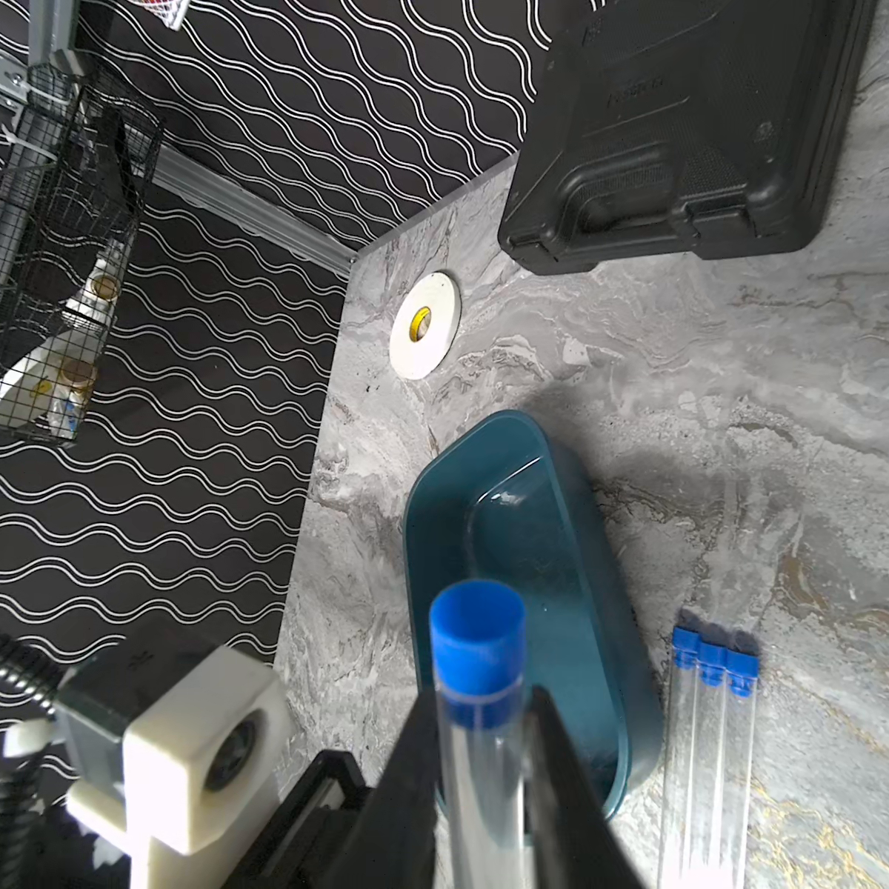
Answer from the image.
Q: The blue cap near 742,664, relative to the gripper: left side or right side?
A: right
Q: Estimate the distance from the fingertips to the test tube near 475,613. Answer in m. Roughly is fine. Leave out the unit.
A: 0.03
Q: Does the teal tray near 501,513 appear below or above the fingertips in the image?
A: above
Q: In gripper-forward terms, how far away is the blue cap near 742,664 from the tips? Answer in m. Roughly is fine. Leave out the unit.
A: 0.13
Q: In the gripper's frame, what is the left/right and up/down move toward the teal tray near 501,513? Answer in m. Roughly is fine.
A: right: 0.01 / down: 0.16
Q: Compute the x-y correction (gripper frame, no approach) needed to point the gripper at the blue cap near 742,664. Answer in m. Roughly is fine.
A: right: 0.14 / down: 0.13
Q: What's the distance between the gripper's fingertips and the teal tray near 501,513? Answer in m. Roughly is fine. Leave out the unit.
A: 0.34
